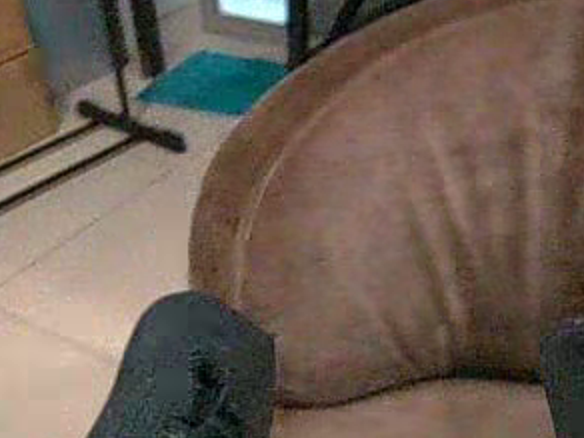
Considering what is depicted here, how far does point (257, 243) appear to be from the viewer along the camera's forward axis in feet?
2.143

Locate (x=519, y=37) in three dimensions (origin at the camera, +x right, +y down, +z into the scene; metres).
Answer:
(0.188, -0.150, 0.674)

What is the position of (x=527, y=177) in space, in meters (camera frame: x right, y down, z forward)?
(0.195, -0.034, 0.670)

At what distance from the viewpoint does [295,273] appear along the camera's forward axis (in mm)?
660

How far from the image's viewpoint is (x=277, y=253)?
2.149 ft

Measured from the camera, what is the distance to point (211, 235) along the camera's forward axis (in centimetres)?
67.4

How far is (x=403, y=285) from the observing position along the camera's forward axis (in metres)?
0.687

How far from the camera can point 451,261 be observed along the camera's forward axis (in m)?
0.687

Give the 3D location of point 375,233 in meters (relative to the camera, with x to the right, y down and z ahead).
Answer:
(0.068, 0.013, 0.668)

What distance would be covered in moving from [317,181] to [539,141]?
187 mm

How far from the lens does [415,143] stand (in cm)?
66.2

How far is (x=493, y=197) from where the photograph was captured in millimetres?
674

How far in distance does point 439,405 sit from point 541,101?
275mm

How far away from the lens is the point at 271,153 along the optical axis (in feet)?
2.176

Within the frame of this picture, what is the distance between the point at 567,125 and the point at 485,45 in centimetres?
9.4

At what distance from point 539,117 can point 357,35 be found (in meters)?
0.178

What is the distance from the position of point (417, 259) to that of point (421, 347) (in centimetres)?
8.7
